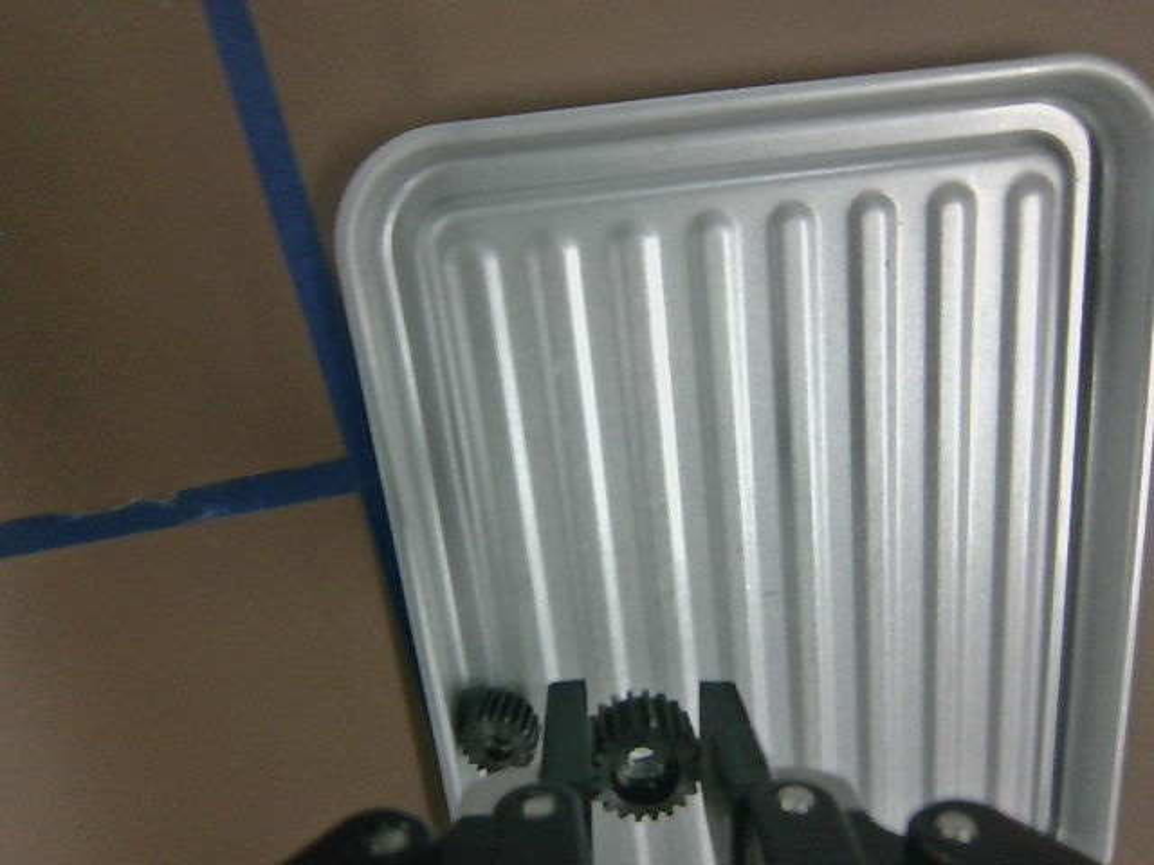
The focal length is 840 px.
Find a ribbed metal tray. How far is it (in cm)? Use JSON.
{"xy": [760, 382], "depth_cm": 22.3}
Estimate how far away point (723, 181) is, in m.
0.208
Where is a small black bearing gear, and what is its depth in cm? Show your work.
Position in the image: (646, 755)
Opposite edges: (646, 691), (646, 815)
Size in the image = 815 - 691 = 124 px
Physical size ≈ 2.3 cm
Depth = focal length * physical size / size in the image = 840 * 2.3 / 124 = 15.6 cm
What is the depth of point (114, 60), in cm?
19.4
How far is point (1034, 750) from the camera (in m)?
0.263
